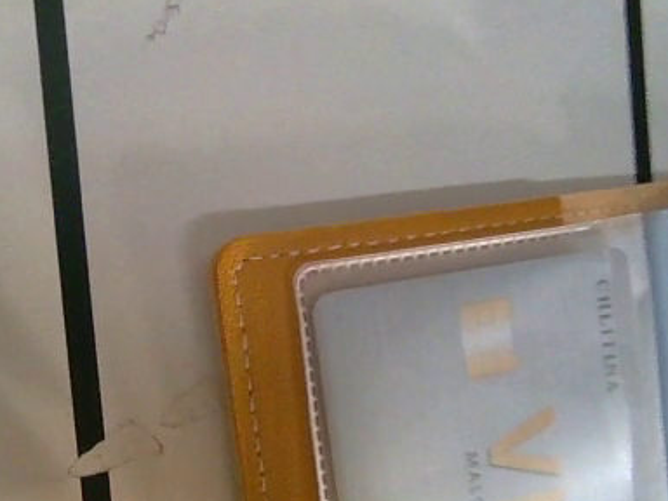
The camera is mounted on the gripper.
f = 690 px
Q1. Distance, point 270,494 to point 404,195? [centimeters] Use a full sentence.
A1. The real-world distance between point 270,494 and point 404,195 is approximately 5.0 cm.

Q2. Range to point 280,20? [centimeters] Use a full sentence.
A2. The estimated depth of point 280,20 from the camera is 10.5 cm.

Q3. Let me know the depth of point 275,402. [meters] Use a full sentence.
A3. Point 275,402 has a depth from the camera of 0.094 m.

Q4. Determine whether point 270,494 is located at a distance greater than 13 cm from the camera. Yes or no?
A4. No

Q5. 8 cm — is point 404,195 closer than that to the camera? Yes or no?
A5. No

